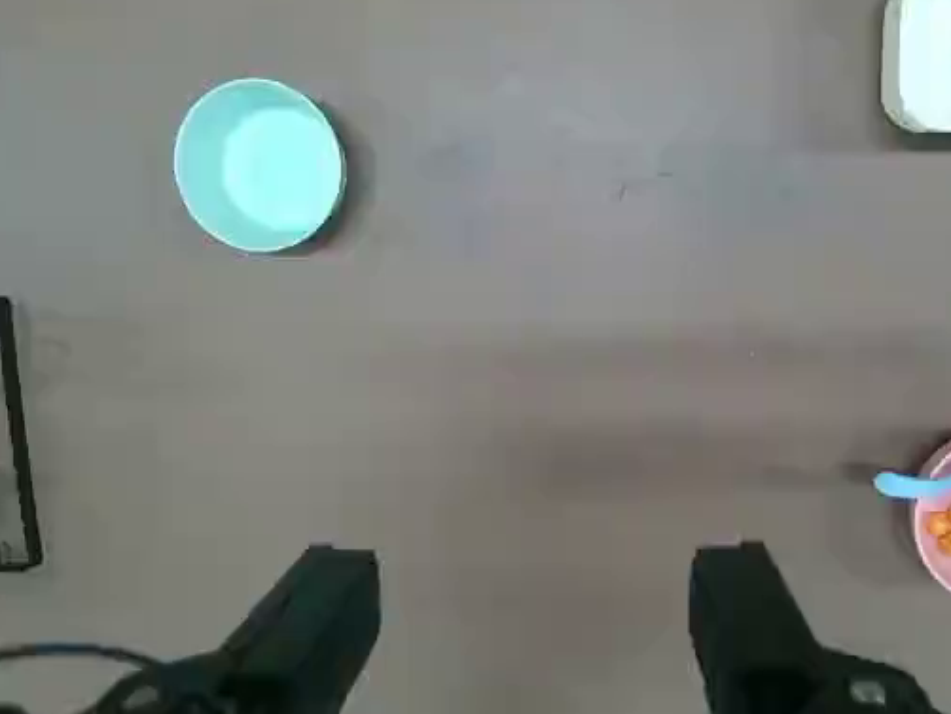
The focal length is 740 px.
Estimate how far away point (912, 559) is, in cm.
58.7
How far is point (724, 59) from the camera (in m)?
0.533
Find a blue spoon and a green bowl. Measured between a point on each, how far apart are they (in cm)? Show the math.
Blue spoon: at (891, 483), depth ~ 49.9 cm
Green bowl: at (260, 169), depth ~ 55.0 cm
Difference across the image ~ 50.7 cm
Depth difference = 55.0 - 49.9 = 5.1 cm
Distance = sqrt(difference across the image**2 + depth difference**2) = sqrt(50.7**2 + 5.1**2) = 51.0 cm
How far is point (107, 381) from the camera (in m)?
0.583
